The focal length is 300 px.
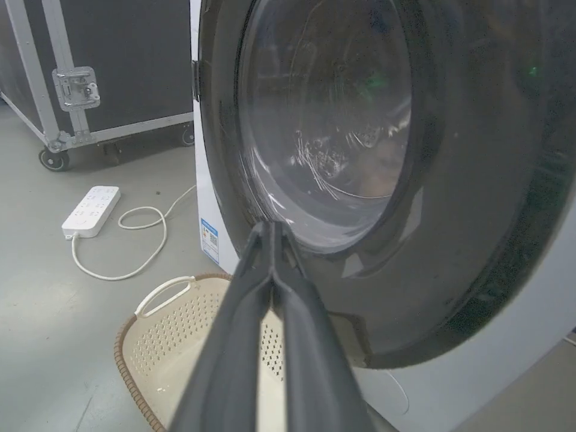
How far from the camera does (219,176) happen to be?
50.3 centimetres

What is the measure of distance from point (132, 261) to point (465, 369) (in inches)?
28.93

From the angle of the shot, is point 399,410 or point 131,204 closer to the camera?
point 399,410

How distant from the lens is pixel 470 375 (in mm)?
359

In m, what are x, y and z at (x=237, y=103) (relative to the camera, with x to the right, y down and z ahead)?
(-0.078, -0.174, 0.445)

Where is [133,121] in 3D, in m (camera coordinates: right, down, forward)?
(-0.587, -0.360, 1.060)

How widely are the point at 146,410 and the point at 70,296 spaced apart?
0.432m

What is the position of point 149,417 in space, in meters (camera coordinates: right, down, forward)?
(-0.174, 0.255, 0.350)

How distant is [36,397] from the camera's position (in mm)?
462

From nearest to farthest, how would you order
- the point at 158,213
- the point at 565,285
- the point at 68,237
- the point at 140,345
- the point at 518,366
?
the point at 565,285 < the point at 518,366 < the point at 140,345 < the point at 68,237 < the point at 158,213

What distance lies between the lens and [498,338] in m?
0.319

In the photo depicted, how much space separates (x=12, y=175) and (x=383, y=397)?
1389 millimetres

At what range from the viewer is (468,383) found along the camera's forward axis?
1.198 feet

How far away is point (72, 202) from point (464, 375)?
3.645 feet

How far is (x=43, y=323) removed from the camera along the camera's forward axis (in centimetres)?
57.2

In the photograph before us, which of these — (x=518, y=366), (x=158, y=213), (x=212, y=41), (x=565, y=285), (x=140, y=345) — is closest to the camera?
(x=565, y=285)

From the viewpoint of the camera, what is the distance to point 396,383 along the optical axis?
451mm

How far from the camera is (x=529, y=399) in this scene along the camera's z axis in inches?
23.59

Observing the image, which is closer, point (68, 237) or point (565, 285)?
point (565, 285)

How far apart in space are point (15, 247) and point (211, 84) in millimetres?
744

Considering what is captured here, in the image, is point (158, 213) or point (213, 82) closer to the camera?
point (213, 82)

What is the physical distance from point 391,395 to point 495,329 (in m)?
0.229

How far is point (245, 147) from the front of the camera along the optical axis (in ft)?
1.534
